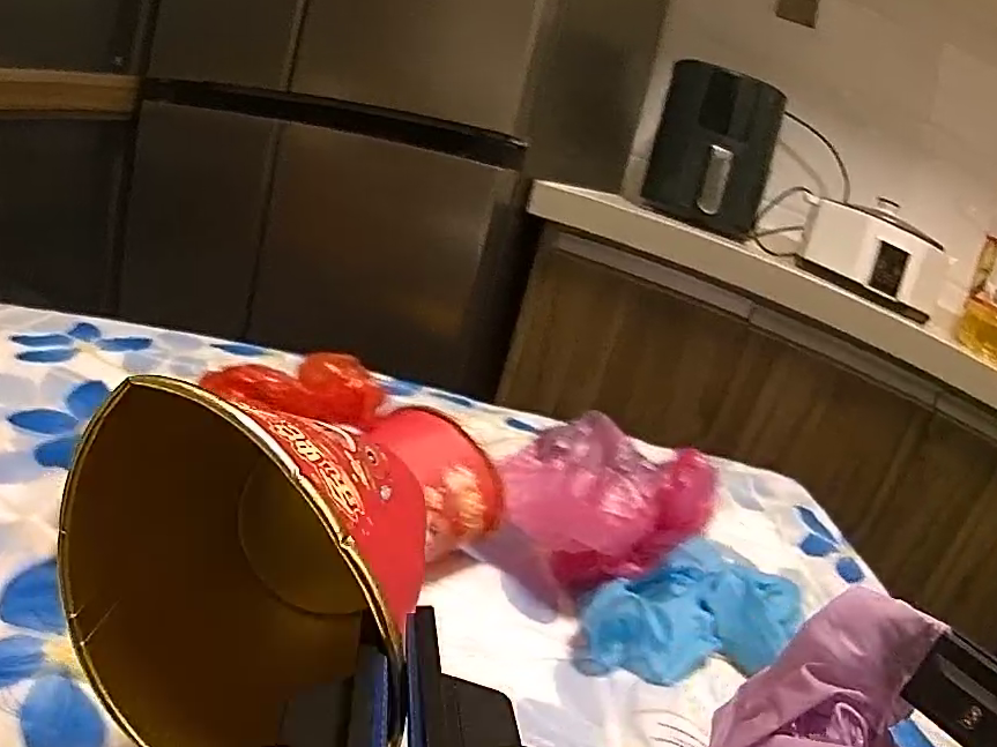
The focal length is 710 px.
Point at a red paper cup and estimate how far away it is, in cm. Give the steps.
Position in the image: (461, 486)
Opposite edges: (411, 406), (472, 540)
Size in the image = √((472 - 411)² + (540 - 406)²) = 147 px
Actual size ≈ 6.7 cm
Distance from the camera = focal length × actual size / size in the image = 710 × 6.7 / 147 = 32.4 cm
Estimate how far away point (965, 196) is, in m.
1.002
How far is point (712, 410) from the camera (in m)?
0.911
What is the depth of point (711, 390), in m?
0.904
